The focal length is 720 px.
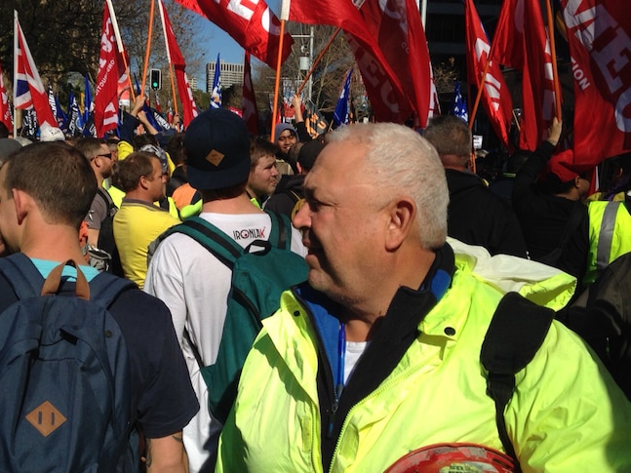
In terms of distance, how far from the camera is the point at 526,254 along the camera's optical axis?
457 centimetres

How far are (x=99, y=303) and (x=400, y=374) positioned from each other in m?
0.88

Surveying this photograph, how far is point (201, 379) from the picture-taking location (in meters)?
3.15

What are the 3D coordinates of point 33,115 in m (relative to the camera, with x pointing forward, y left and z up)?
(12.38, 4.94, 2.12)

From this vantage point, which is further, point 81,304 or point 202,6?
point 202,6

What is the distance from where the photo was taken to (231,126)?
3.40 metres

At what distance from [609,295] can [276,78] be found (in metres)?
4.02

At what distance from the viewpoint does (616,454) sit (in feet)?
5.10

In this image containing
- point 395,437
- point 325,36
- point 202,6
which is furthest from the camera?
point 325,36

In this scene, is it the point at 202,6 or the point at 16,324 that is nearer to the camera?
the point at 16,324

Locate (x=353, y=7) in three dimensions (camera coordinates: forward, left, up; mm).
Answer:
(6444, -337, 2042)

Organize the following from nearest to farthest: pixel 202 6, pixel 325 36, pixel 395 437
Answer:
pixel 395 437
pixel 202 6
pixel 325 36

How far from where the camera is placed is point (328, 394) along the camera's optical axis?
1.88 meters

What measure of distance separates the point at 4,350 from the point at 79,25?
26.3 meters

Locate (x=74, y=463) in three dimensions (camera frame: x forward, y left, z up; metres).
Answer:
(1.77, 0.60, -0.57)

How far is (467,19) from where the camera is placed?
7.95 metres

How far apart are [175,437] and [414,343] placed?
915 mm

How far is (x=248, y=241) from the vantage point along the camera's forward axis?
325cm

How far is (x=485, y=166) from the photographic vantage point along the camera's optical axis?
48.7 feet

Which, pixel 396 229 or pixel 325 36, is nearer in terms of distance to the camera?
pixel 396 229

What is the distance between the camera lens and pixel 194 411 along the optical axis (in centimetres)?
229

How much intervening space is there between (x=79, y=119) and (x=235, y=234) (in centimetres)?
1785

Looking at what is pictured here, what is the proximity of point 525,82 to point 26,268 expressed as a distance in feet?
18.5
